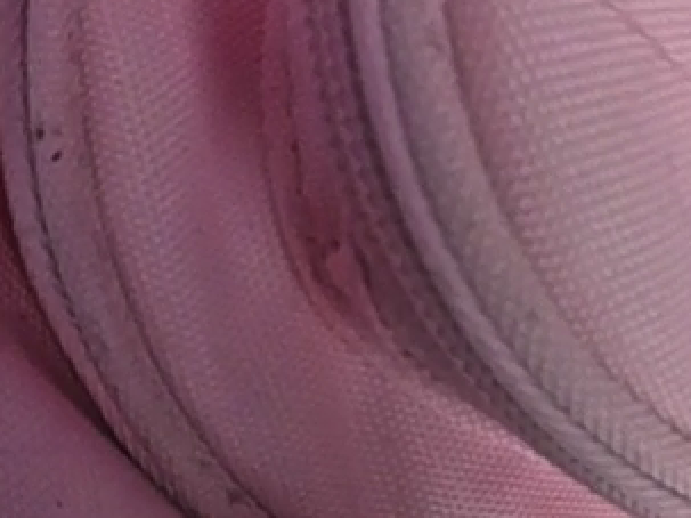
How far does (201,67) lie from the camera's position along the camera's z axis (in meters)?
0.079

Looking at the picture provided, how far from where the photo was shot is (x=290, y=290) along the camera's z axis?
8.5 centimetres

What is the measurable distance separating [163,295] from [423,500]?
0.039m

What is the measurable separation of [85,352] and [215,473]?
1.9 centimetres

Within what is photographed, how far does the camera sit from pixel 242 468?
0.082 metres

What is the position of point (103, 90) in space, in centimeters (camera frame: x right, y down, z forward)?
(-2.5, -1.7, 7.6)

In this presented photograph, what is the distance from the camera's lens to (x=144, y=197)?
0.255ft

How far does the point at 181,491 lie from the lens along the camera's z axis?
8.0 centimetres

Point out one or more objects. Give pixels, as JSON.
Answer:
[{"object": "student bag", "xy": [644, 231]}]

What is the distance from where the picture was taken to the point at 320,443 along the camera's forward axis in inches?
3.35

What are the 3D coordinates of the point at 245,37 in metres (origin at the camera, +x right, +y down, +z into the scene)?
(-0.011, -0.024, 0.080)

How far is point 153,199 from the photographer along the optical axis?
0.078 meters

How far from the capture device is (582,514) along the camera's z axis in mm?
93
